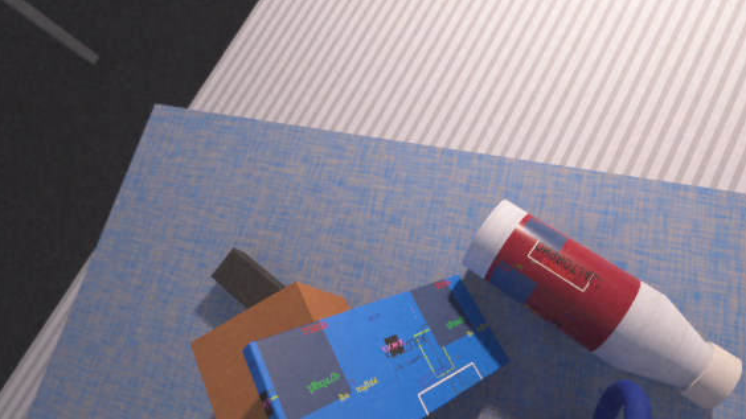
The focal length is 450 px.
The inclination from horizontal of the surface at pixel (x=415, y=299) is 51°.
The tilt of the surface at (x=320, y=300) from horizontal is 90°.
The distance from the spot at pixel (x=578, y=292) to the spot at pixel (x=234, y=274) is 21.0 centimeters.
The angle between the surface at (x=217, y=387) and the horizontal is 0°.
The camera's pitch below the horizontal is 68°.
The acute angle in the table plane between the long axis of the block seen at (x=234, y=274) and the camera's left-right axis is 38°.
